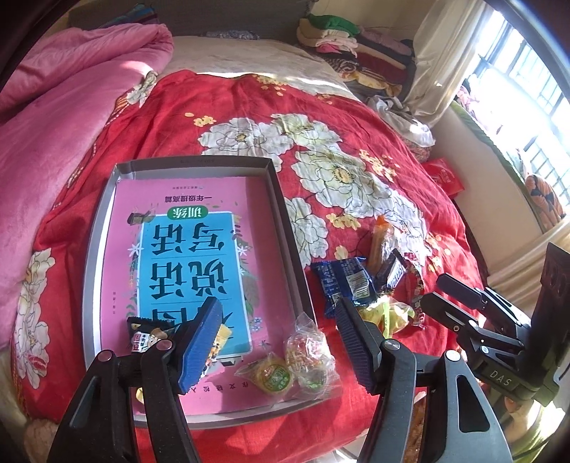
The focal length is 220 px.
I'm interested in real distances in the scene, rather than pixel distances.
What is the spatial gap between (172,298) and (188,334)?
0.14 metres

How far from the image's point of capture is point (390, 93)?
127.7 centimetres

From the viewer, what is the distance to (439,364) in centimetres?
6.1

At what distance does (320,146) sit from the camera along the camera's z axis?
380 mm

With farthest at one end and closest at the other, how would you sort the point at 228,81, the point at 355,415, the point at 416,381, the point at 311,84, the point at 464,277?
the point at 311,84, the point at 228,81, the point at 464,277, the point at 355,415, the point at 416,381

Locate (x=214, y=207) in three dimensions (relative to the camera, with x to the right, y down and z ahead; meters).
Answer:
(-0.082, -0.045, 0.265)

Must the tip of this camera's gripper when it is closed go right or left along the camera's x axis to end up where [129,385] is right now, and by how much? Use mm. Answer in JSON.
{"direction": "left", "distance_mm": 60}

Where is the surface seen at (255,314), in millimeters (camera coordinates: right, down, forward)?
(-26, 72, 218)

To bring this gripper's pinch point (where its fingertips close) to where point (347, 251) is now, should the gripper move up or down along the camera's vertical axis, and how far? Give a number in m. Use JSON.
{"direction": "up", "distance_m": 0.024}

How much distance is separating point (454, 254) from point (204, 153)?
0.50 meters

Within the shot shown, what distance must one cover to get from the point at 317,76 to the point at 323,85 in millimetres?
128

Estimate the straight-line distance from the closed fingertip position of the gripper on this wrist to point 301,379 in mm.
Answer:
89

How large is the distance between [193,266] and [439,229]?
1.537ft

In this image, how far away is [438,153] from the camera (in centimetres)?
129.9

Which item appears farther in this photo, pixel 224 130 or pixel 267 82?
pixel 267 82

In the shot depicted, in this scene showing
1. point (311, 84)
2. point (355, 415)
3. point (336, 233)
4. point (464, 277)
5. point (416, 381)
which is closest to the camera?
point (416, 381)

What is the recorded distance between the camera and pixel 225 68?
57.7 centimetres

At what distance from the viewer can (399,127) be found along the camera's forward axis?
1120mm

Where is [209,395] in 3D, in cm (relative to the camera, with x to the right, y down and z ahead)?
(-6.8, 14.4, 16.6)

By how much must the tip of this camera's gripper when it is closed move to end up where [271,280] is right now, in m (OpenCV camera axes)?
(-0.009, 0.005, 0.109)

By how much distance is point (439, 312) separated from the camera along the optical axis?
132 millimetres

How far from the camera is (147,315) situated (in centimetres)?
18.5

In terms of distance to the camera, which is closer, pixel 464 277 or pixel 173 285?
pixel 173 285

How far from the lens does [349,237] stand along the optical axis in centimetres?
29.1

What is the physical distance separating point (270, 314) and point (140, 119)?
41.8 centimetres

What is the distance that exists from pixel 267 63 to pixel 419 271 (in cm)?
93.4

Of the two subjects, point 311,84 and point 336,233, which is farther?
point 311,84
